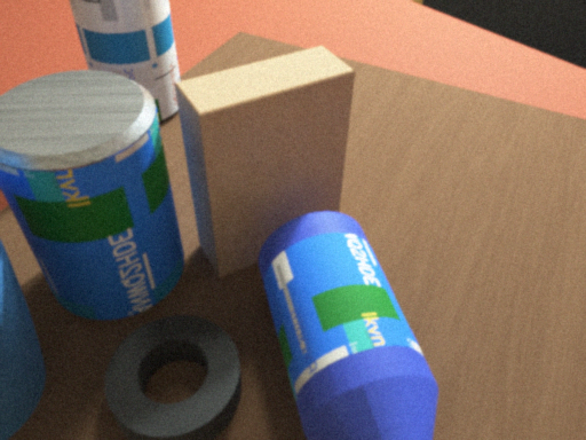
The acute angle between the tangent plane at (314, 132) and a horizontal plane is 90 degrees.
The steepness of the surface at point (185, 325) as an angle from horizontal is 0 degrees.
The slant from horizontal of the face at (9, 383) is 83 degrees.
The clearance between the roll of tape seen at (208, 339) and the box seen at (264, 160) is 4.0 cm.
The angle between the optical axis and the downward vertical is 45 degrees.
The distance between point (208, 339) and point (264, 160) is 9.1 cm.
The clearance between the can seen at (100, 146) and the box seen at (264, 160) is 1.1 cm.
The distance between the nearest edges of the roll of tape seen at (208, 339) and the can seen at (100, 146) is 1.9 cm.
